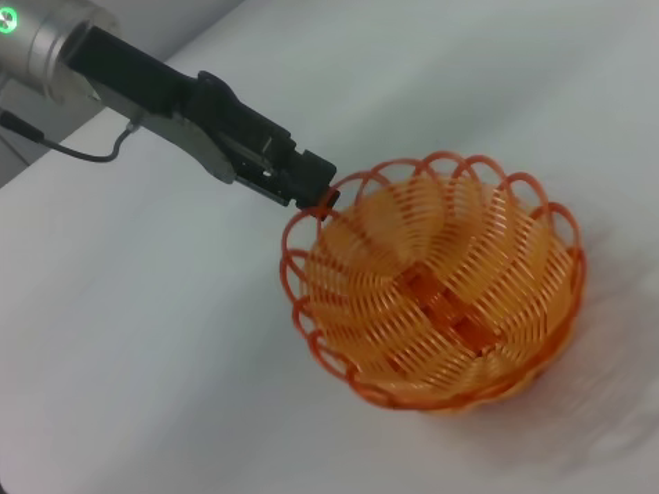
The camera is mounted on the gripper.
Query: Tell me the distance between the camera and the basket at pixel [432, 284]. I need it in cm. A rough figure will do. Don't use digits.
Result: Forty-one centimetres.
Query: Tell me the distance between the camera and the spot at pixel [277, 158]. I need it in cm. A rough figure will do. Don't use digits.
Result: Forty-one centimetres.
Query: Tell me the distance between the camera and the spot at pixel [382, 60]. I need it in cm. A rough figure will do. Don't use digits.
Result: Sixty-one centimetres.
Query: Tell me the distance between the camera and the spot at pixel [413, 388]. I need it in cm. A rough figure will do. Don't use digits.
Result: Thirty-six centimetres.
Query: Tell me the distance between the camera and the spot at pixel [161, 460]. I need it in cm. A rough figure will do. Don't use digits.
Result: Forty-five centimetres.
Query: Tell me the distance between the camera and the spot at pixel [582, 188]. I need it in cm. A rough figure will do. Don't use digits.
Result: Forty-two centimetres.
